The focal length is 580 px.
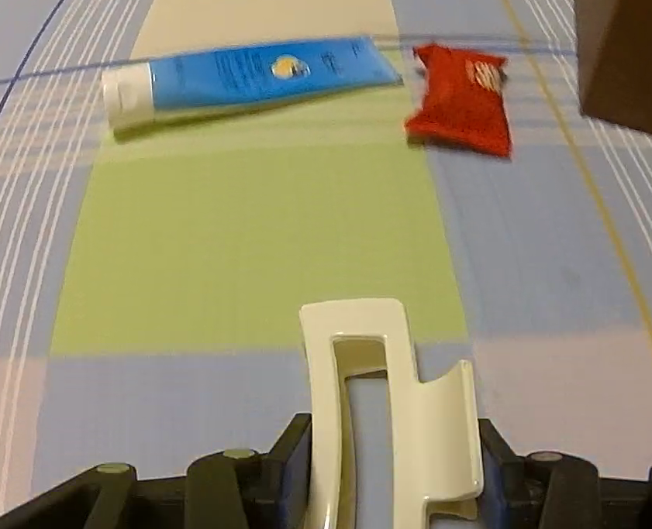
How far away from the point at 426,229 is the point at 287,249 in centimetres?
5.3

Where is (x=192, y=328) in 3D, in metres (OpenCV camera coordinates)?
(-0.046, 0.022, 0.195)

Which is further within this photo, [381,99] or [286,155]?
[381,99]

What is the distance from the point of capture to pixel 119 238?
0.717 ft

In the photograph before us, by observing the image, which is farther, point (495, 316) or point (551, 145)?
point (551, 145)

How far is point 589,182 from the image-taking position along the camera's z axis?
23.0 cm

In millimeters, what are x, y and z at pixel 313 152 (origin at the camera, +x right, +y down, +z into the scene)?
(-6, -47, 242)

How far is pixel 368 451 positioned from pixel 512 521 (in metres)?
0.071

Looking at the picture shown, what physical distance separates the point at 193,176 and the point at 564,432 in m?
0.173

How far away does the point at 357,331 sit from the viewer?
155 millimetres

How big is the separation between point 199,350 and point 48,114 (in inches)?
6.50

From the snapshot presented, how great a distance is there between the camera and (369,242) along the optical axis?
0.214 meters

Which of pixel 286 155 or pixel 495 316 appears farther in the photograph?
pixel 286 155

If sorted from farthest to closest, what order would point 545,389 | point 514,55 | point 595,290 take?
point 514,55
point 595,290
point 545,389

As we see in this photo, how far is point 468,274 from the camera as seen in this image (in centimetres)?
20.5

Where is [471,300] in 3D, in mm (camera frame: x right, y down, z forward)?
(51, 12, 198)

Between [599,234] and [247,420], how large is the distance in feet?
0.500

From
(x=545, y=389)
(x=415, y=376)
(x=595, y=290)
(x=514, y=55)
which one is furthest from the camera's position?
(x=514, y=55)

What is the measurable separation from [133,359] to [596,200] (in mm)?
192

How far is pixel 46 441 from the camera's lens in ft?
0.561

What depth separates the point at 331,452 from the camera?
138 millimetres

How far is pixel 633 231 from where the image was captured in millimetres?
215

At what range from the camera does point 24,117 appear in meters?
0.267
